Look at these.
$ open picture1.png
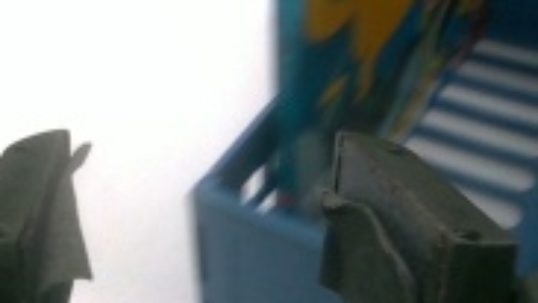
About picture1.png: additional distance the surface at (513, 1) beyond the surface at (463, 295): 29.3 cm
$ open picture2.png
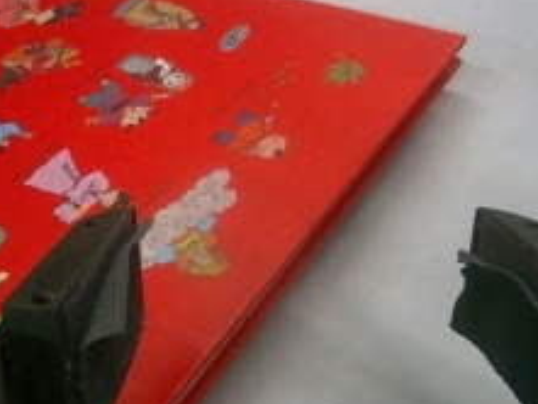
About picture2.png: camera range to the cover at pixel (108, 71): 19.8 cm
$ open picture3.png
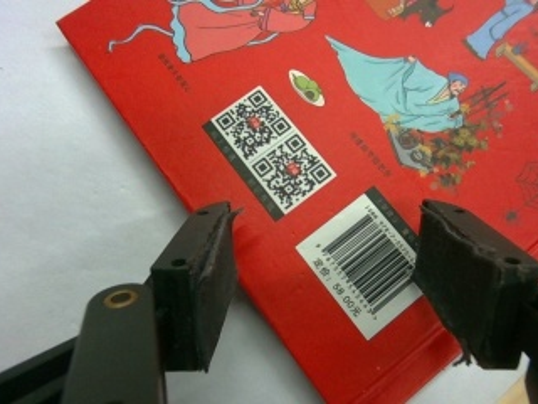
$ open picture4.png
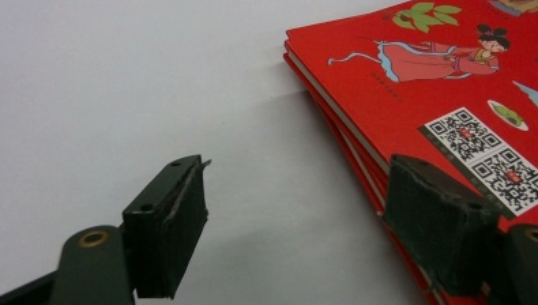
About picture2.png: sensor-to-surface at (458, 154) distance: 16.3 cm
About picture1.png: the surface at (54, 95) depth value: 34.0 cm
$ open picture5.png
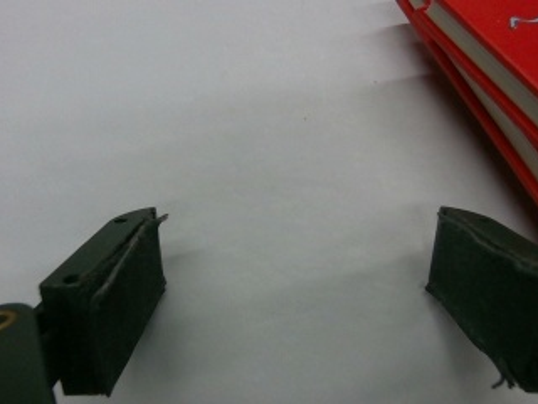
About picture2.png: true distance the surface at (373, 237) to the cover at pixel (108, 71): 11.7 cm
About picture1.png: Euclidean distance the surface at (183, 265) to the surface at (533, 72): 21.1 cm
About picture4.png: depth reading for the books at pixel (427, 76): 12.6 cm
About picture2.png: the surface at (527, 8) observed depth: 19.9 cm
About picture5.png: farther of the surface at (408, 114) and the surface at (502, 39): the surface at (408, 114)
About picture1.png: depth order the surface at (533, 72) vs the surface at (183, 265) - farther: the surface at (533, 72)
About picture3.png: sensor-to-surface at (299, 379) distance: 10.0 cm
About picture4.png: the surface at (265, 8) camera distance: 22.2 cm
